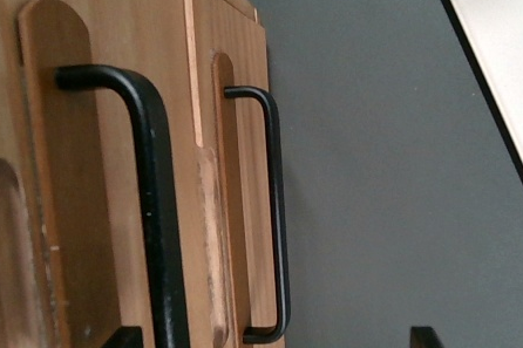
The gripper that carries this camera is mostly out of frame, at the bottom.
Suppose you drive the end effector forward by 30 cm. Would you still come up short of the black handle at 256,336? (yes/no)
No
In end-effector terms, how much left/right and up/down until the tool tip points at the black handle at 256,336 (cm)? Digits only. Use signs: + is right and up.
(-2.0, -6.9)
